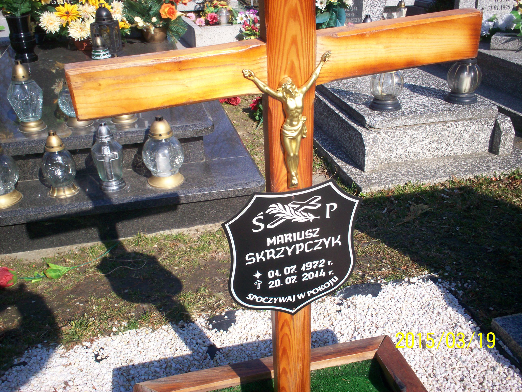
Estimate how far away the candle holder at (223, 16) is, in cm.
522.1
